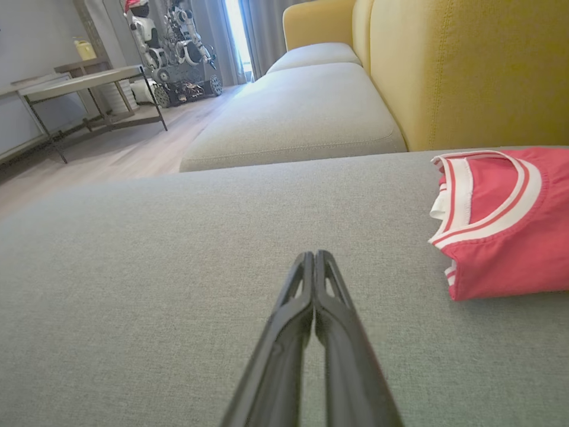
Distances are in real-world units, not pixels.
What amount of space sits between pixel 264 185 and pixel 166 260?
0.545ft

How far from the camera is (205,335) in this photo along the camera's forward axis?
235 mm

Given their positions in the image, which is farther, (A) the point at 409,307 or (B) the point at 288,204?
(B) the point at 288,204

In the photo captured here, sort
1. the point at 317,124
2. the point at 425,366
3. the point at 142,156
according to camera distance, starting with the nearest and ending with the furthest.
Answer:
the point at 425,366 → the point at 317,124 → the point at 142,156

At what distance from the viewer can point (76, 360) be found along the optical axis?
0.244 m

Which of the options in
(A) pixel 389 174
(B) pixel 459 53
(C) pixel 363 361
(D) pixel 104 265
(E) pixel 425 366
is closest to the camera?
(C) pixel 363 361

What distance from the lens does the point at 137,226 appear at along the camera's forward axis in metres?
0.393

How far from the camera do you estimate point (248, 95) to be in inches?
44.54

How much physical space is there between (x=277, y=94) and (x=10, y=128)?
212.0 centimetres

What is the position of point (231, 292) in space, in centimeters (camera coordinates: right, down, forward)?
(-4.7, 7.1, 26.2)

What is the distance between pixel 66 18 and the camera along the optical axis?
2919 millimetres

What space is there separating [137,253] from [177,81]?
345.7 cm

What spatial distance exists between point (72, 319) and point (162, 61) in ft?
12.583

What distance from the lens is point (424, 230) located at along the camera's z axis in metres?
0.279

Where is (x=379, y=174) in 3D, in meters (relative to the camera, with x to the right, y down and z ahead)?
(0.130, -0.054, 0.397)

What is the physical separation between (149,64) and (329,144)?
11.570 feet

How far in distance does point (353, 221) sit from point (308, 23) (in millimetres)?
2841

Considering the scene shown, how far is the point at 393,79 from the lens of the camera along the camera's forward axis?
83.3 centimetres

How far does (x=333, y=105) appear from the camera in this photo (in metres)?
0.812

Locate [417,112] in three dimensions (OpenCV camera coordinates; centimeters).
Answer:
(27.9, -21.2, 60.5)

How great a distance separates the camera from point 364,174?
1.326 ft

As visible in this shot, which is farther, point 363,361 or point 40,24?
point 40,24

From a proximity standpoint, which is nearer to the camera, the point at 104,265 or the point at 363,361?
the point at 363,361
